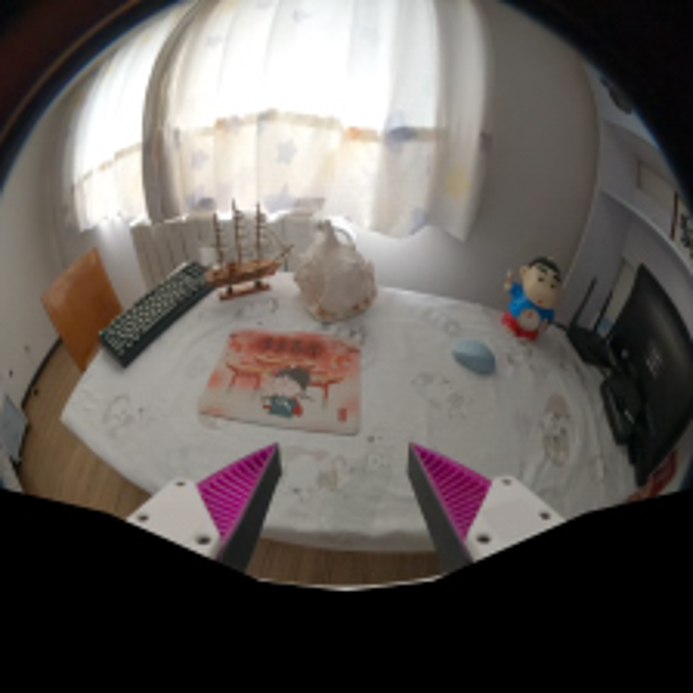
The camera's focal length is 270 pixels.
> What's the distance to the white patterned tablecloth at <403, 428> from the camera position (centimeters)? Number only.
40.7
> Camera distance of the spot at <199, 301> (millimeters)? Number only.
572
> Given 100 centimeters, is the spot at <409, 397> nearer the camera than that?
Yes.
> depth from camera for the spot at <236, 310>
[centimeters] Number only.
56.5
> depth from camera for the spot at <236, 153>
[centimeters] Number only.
61.4
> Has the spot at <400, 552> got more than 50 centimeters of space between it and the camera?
No.
